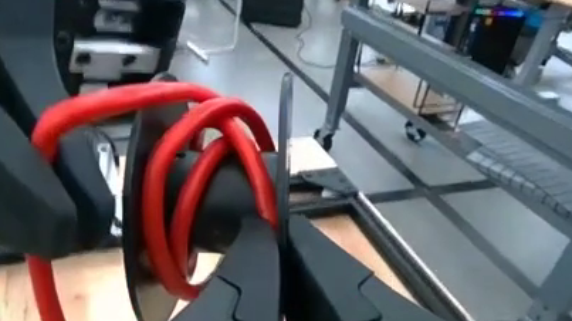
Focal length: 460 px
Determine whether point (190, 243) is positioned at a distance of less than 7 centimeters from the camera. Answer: no
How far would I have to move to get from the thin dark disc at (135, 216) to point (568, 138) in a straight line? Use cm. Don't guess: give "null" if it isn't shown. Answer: 128
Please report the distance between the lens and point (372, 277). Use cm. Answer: 8
